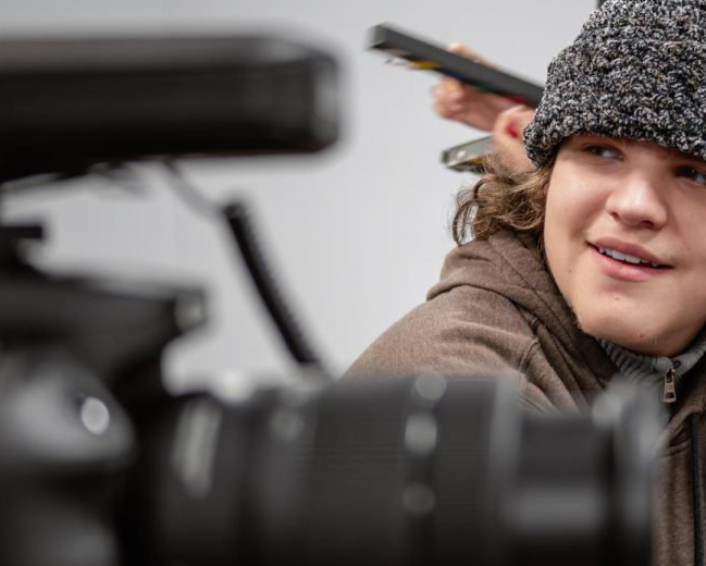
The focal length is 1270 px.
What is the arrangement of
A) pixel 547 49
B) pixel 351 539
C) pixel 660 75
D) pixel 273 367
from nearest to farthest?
pixel 351 539 → pixel 660 75 → pixel 547 49 → pixel 273 367

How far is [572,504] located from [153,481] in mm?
155

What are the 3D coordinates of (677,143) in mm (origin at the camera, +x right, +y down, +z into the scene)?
(233, -100, 915)

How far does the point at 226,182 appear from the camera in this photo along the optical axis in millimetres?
4011

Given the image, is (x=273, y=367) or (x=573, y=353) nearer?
(x=573, y=353)

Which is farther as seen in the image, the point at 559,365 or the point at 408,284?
the point at 408,284

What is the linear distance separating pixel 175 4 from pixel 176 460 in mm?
3151

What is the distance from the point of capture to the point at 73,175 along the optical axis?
49 centimetres

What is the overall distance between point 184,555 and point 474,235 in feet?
2.14

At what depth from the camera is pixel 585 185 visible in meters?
0.97

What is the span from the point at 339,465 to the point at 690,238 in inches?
22.3

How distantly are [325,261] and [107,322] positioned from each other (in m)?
2.85

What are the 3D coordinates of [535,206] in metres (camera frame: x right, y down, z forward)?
(0.15, -0.06, 1.02)

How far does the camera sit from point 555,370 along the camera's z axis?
0.97 m

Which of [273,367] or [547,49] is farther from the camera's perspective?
[273,367]

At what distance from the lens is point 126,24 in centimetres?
339

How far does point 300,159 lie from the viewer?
0.50 m

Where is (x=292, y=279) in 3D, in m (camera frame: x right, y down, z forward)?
(-0.16, -0.01, 3.38)

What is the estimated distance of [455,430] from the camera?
1.54 ft

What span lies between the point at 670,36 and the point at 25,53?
1.89 feet

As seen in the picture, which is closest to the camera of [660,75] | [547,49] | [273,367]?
[660,75]

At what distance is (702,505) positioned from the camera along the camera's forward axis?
3.24ft

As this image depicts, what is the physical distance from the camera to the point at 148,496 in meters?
0.47
